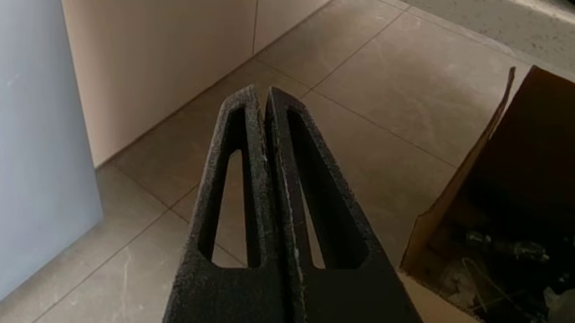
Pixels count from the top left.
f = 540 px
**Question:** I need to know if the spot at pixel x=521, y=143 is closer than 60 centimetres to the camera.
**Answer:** no

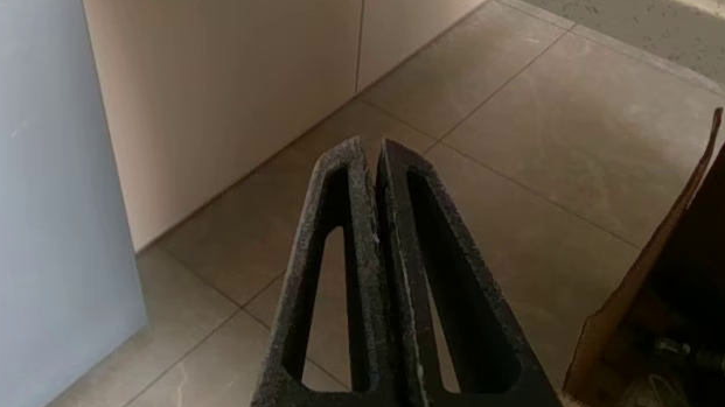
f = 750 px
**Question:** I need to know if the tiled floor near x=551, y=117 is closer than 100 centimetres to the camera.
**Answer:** no

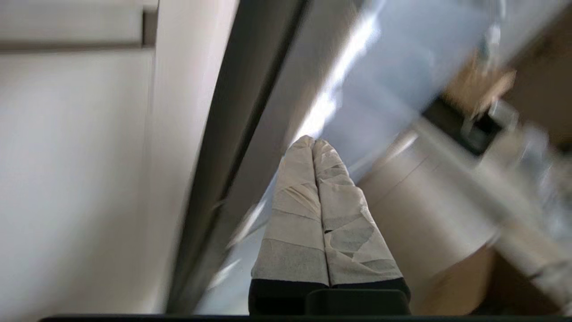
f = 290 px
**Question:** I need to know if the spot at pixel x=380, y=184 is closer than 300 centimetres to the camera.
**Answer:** yes

